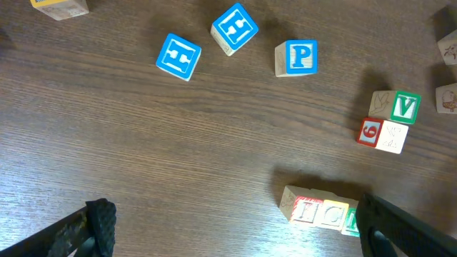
The scene depth at the cube at (233, 28) is 20 centimeters.
Relative to where the gripper currently aims, the cube at (233, 28) lies 0 centimeters to the right and 6 centimeters up.
